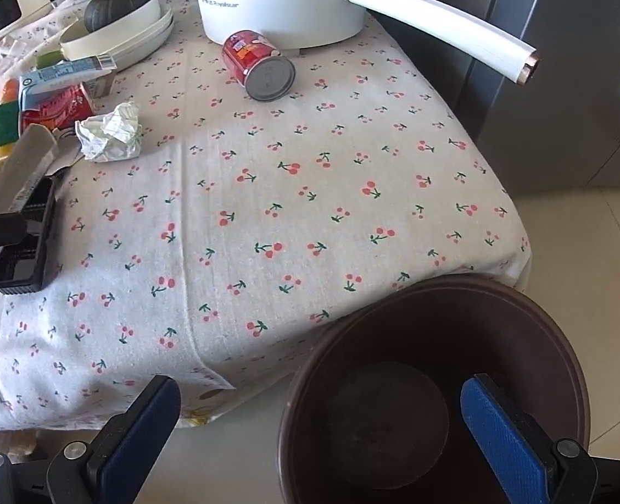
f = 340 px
[request] Find out if the bin at (435, 422) is farther than 0.18 m from the camera
[reply] yes
[request] Point (65, 79) — depth, in metres?
[reply] 0.254
[request] Estimate the camera's range to point (141, 349). Measure in metres.
[reply] 0.190
